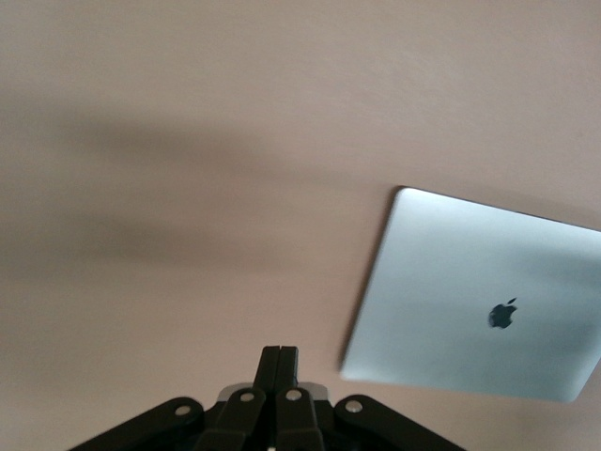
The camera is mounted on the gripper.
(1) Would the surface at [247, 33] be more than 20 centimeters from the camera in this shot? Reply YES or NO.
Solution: YES.
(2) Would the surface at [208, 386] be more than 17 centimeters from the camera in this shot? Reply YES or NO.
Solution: YES.
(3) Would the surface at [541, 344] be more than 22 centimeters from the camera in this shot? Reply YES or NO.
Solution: YES.
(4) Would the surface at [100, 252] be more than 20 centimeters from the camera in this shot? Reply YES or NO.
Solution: YES.
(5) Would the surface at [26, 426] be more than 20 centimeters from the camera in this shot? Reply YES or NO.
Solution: YES.
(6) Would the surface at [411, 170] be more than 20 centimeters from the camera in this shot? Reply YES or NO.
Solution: YES.
